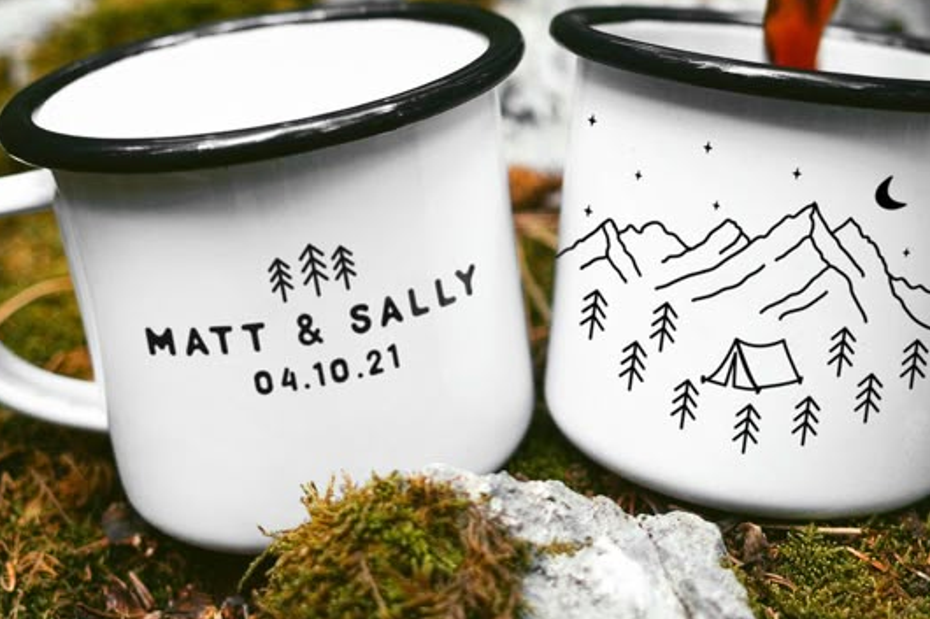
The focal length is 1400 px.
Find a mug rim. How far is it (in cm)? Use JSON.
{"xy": [279, 132], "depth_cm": 22.2}
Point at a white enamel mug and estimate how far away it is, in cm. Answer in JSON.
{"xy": [267, 260], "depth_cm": 23.0}
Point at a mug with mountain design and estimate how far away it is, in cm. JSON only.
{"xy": [799, 260], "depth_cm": 23.3}
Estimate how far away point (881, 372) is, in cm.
23.8
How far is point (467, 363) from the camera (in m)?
0.249
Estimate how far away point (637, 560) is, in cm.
22.6
